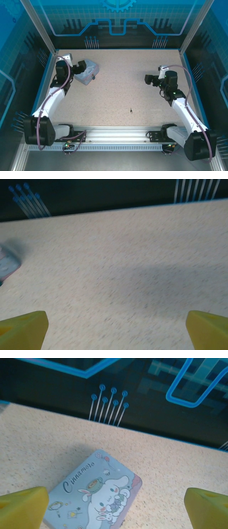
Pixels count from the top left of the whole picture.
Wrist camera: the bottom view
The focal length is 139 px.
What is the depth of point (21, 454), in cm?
34.3
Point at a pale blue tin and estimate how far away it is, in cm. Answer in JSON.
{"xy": [93, 495], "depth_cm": 25.5}
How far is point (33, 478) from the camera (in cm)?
31.5
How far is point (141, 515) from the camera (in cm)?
33.1
